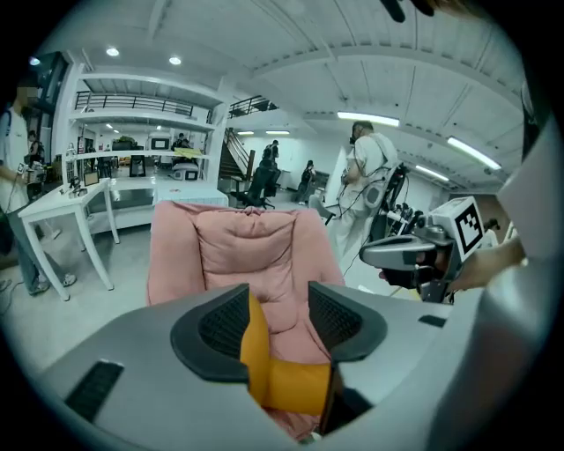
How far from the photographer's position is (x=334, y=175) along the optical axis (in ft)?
13.61

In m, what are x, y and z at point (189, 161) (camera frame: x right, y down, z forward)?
(-1.325, -0.885, 1.614)

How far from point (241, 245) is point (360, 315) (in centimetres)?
40.9

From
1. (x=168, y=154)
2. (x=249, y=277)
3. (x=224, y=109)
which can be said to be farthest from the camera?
(x=224, y=109)

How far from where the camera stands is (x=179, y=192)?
1030 mm

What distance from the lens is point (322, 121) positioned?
311.3 cm

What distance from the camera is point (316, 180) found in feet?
14.32

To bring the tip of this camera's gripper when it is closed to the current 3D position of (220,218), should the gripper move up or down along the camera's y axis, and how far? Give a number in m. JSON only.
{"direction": "up", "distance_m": 0.067}

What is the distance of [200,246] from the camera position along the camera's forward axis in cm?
37.3

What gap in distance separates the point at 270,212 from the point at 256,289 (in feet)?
0.97

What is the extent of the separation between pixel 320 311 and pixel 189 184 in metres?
1.84

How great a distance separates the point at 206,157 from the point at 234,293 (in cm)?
204.6

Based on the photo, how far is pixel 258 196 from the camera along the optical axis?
210.5 centimetres

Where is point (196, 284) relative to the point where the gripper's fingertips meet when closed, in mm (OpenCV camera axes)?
(-245, 124, 208)

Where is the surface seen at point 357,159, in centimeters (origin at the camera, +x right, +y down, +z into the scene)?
(63.3, -51.8, 95.2)

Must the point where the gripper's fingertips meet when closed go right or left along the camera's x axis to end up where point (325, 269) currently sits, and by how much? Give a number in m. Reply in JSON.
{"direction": "right", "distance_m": 0.165}

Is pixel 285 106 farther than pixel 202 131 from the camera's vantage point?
Yes

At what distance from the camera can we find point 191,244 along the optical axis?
1.096 ft

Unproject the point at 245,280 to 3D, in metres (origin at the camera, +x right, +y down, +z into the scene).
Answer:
(-0.129, 0.212, 0.450)

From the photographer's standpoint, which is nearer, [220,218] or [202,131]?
[220,218]

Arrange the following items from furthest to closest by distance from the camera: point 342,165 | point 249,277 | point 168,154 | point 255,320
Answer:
point 342,165, point 168,154, point 249,277, point 255,320

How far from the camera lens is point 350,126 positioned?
292.3cm

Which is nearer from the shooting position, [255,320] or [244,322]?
[244,322]

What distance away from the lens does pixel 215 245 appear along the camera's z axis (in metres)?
0.38

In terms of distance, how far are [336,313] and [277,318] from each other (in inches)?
20.07

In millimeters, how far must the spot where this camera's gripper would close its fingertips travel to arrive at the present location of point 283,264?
434

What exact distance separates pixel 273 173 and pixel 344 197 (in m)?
1.41
